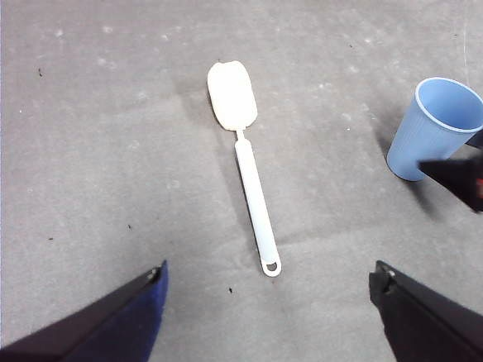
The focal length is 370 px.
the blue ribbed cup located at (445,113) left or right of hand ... Right
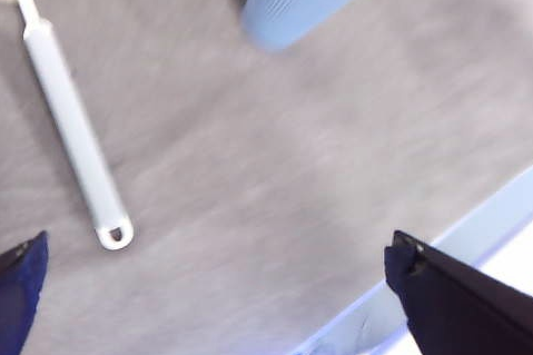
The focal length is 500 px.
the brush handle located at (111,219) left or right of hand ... Left
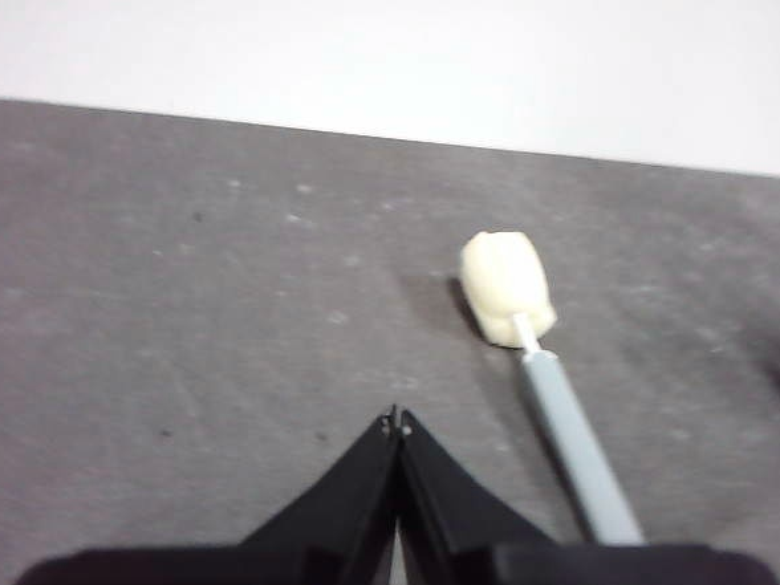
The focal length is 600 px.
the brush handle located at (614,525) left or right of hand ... Right
